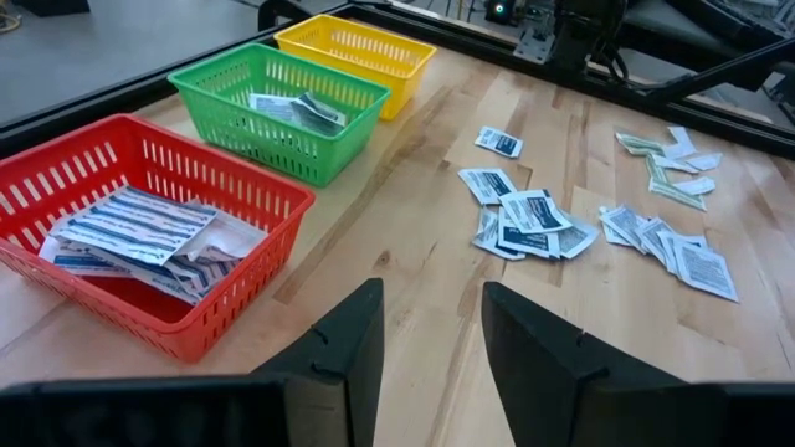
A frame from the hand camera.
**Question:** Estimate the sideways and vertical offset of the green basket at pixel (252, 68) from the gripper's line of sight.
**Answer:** left: 156 mm, up: 67 mm

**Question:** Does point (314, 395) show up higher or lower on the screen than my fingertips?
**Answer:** lower

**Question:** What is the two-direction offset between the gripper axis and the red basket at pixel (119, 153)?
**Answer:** left: 199 mm, up: 11 mm

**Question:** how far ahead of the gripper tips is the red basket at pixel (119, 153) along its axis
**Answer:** 170 mm

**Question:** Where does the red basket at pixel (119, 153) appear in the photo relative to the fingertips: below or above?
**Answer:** above

